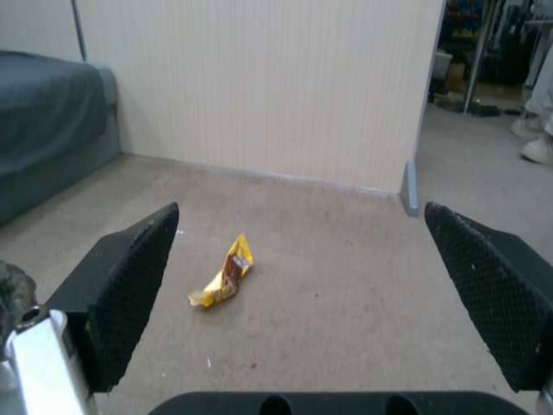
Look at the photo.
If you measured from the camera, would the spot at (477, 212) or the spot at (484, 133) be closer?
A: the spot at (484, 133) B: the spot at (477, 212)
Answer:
B
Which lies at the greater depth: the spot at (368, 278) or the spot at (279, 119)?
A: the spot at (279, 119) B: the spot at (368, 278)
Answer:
A
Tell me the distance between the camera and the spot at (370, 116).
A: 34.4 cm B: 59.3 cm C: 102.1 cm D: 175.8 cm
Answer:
C
